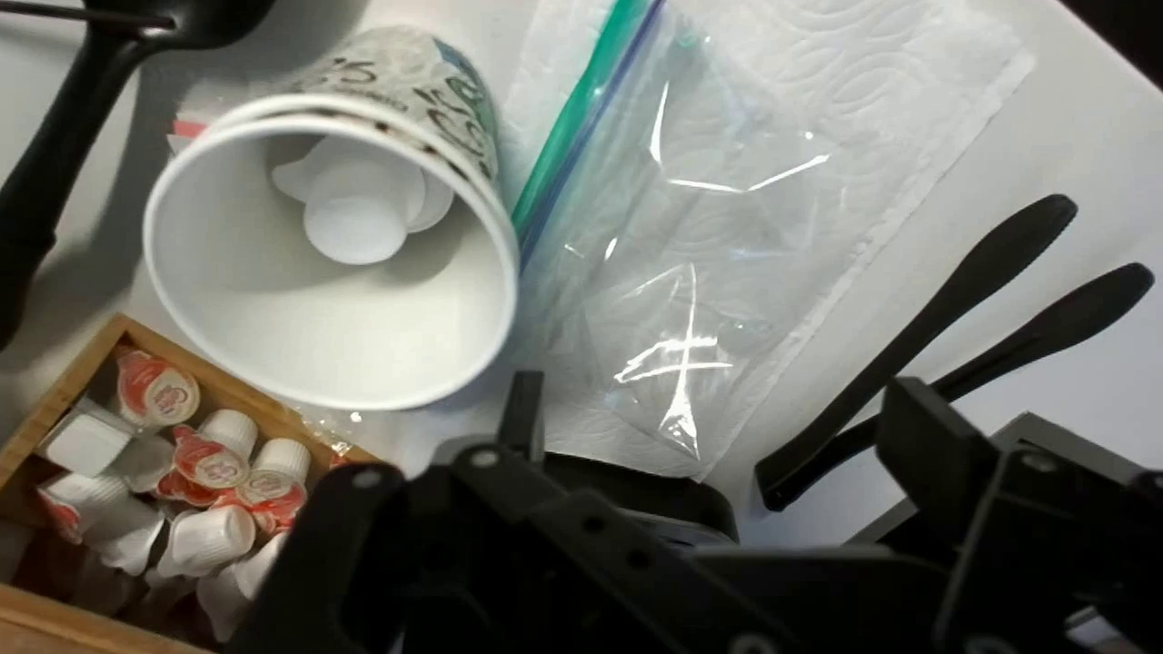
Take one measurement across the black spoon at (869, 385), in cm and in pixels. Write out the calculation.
Actual span ≈ 21.7 cm
Edges: (761, 493), (1062, 195)
Span in pixels = √((1062 - 761)² + (493 - 195)²) = 424 px
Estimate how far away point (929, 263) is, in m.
0.324
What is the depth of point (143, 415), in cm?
32.0
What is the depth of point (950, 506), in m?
0.131
